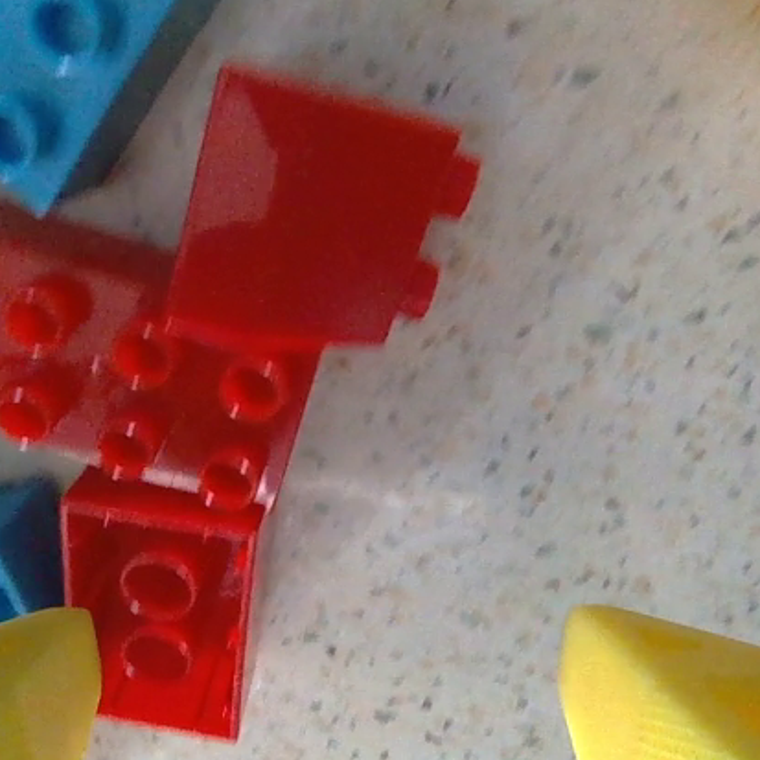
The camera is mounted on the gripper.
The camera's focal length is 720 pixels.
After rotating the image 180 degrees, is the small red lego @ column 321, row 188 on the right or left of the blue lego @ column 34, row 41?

Left

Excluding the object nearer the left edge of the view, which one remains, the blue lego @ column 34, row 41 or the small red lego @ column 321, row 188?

The small red lego

